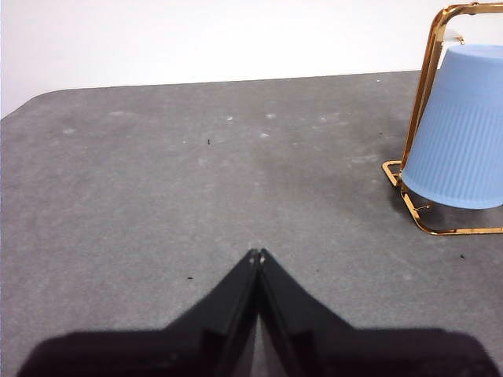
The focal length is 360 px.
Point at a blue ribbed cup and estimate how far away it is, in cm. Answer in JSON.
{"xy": [453, 168], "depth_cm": 26.6}
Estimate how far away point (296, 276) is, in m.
0.278
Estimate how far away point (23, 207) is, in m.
0.366
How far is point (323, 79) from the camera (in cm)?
70.0
